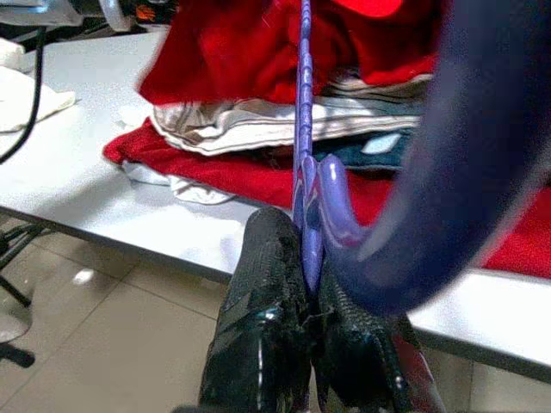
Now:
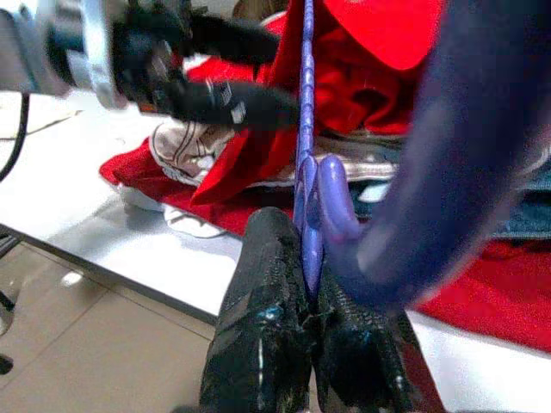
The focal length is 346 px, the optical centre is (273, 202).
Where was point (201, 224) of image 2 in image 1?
[208, 191]
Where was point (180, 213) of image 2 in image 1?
[186, 183]
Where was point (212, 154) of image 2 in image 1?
[213, 124]
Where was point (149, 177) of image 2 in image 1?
[153, 149]
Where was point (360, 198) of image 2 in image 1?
[364, 151]
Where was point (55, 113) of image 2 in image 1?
[55, 103]
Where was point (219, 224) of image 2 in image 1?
[226, 190]
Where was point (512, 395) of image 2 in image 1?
[524, 321]
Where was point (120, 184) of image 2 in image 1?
[125, 161]
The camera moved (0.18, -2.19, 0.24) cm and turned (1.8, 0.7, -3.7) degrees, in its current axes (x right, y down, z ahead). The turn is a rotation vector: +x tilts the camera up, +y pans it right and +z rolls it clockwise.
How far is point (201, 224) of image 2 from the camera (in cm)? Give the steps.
Same point in image 1: (208, 191)
Lens distortion: small
Without the rotation = (208, 191) rotated by (-1.8, -0.7, 3.7) degrees = (204, 198)
Parallax in y = 198 - 224 = -26 px
Pixels from centre = 198 - 202 = -4 px
Depth = (focal length × move down - pixels from centre × move ahead) / parallax = (346 × (-2.19) - (-4) × 0.24) / (-26) = (-757.74 - (-0.96)) / (-26) = -756.78 / (-26) = 29.1 cm
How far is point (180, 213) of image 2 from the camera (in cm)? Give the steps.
Same point in image 1: (186, 183)
Lens distortion: small
Without the rotation = (186, 183) rotated by (-1.8, -0.7, 3.7) degrees = (183, 188)
Parallax in y = 188 - 213 = -25 px
Pixels from centre = 188 - 202 = -14 px
Depth = (focal length × move down - pixels from centre × move ahead) / parallax = (346 × (-2.19) - (-14) × 0.24) / (-25) = (-757.74 - (-3.36)) / (-25) = -754.38 / (-25) = 30.2 cm
